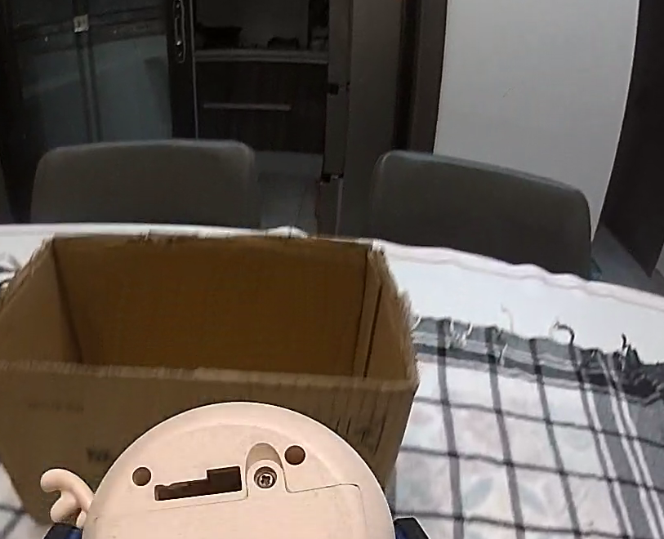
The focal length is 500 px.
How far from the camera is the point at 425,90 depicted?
1.373 m

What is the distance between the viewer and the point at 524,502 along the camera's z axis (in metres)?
0.340

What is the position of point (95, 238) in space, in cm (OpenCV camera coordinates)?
(-16.2, -2.7, 32.7)

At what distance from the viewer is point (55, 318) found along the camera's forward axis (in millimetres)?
319

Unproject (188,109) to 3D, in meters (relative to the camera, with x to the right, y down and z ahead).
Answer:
(-0.427, -0.530, 1.514)

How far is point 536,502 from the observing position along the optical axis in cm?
34.1

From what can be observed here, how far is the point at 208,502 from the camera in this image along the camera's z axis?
0.088 m

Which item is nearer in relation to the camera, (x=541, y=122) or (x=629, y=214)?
(x=541, y=122)

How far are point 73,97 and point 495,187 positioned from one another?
1410 mm

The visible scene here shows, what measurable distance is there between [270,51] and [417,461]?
3201 millimetres

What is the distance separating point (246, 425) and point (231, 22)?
3.763m

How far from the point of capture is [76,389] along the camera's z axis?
0.680 ft

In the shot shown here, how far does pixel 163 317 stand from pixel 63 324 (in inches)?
3.04

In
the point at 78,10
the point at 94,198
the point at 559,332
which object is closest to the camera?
the point at 559,332

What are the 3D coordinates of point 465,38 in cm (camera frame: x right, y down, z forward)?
(39.4, -66.6, 129.4)

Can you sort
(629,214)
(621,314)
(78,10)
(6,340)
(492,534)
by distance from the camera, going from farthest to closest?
(629,214) > (78,10) > (621,314) > (492,534) > (6,340)

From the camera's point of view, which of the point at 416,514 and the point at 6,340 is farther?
the point at 416,514

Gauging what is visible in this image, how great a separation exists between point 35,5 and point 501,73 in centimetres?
145.6

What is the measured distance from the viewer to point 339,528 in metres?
0.087

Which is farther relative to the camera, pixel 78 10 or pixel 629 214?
pixel 629 214

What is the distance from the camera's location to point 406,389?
217 mm

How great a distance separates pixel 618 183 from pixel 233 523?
3818 mm

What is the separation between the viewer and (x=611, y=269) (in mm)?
2673
